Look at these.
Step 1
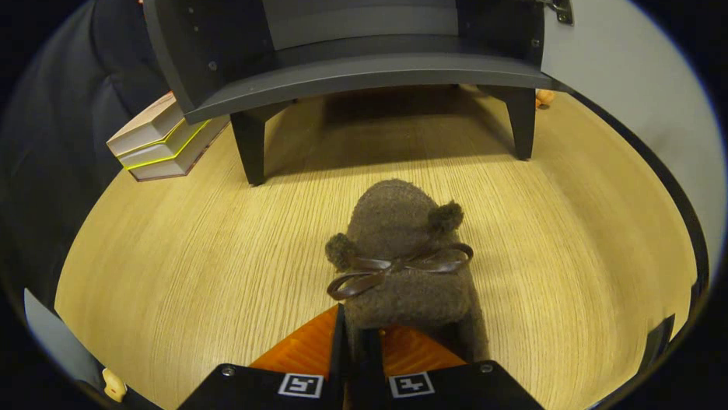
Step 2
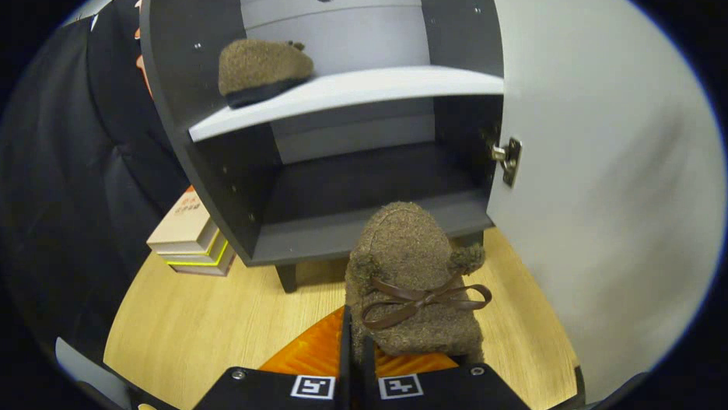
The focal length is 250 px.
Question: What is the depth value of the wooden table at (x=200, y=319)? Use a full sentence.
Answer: Relative to the camera, the wooden table at (x=200, y=319) sits at a depth of 33cm.

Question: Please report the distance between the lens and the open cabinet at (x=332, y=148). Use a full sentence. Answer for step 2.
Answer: The range from the camera to the open cabinet at (x=332, y=148) is 50cm.

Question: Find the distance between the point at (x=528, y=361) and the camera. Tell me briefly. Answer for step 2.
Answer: Measured from the camera, the point at (x=528, y=361) is 22cm away.

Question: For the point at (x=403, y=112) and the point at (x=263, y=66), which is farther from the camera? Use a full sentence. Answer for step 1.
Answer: Between the point at (x=403, y=112) and the point at (x=263, y=66), the more distant from the lens is the point at (x=403, y=112).

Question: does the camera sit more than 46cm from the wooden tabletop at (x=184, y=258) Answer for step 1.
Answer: no

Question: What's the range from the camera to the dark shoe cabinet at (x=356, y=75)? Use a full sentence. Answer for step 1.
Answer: The estimated depth of the dark shoe cabinet at (x=356, y=75) from the camera is 16cm.

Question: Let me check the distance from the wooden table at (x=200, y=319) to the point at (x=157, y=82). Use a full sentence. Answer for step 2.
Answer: Going straight from the wooden table at (x=200, y=319) to the point at (x=157, y=82) covers 42cm.

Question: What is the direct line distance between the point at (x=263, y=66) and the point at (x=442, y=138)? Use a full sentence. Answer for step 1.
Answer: The vector from the point at (x=263, y=66) to the point at (x=442, y=138) has a length of 23cm.

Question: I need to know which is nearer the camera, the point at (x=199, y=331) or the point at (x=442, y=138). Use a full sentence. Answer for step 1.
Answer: Comparing how far the point at (x=199, y=331) and the point at (x=442, y=138) are from the camera, the nearer is the point at (x=199, y=331).

